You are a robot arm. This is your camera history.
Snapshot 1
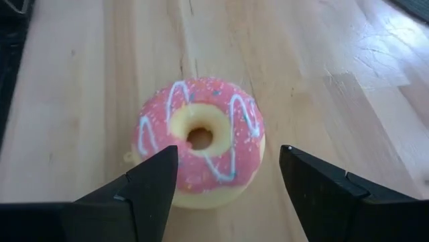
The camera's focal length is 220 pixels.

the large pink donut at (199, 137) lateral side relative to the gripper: left
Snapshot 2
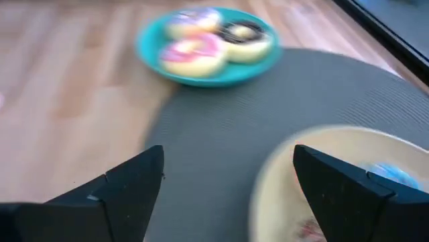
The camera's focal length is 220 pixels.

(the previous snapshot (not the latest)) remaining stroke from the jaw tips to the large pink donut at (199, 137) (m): 0.035
